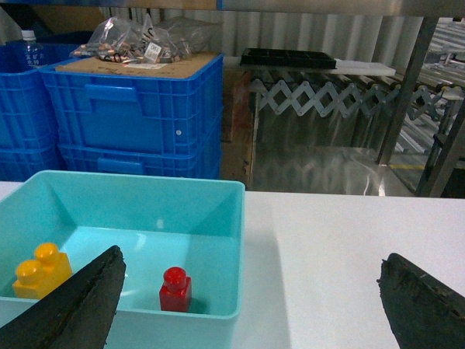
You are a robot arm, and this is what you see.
The left/right displacement of the red block at <176, 288> relative to the tool tip is 6.1 cm left.
The gripper's remaining advance to be level with the red block at <176, 288> is 17.0 cm.
According to the wrist camera, the red block at <176, 288> sits relative to the claw's center line at 19.5 cm down.
